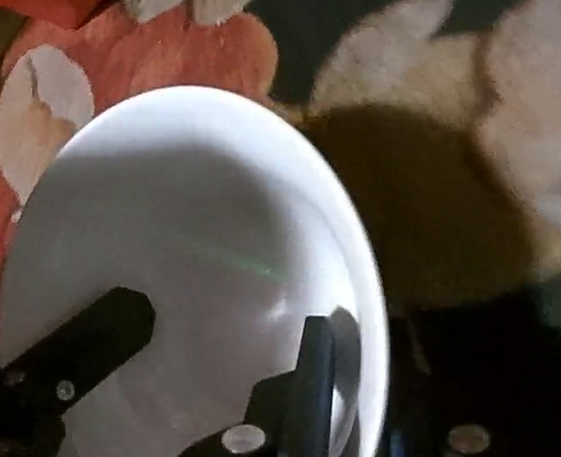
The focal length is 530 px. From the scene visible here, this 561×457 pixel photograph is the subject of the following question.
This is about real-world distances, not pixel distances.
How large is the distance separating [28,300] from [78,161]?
4.2 cm

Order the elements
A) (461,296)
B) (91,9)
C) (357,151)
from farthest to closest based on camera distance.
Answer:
(91,9) > (357,151) > (461,296)

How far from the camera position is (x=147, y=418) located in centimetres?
14.7

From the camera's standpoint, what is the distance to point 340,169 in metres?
0.163

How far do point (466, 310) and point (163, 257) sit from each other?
0.286 ft

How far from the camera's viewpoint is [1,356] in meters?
0.135

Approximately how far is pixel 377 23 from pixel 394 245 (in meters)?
0.073

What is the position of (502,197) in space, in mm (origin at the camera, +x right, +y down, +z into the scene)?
(61, -8, 136)

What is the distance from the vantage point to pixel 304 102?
0.173 meters

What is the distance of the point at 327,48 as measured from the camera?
0.171 meters

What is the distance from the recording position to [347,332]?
0.117 m

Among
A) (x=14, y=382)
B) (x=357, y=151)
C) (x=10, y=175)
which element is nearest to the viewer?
(x=14, y=382)

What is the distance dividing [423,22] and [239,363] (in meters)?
0.118

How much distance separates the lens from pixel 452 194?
0.144m

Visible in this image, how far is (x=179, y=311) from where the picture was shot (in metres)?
0.154

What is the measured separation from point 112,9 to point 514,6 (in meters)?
0.188

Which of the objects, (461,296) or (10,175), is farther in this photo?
(10,175)

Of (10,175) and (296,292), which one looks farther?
(10,175)

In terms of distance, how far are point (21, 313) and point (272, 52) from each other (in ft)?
0.397

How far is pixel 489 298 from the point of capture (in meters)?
0.135

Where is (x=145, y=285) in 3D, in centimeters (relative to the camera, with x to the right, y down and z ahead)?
(-4.0, 1.7, 15.3)

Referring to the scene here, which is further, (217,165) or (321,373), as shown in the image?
(217,165)

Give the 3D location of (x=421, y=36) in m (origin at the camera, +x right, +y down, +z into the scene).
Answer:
(0.043, -0.060, 0.154)
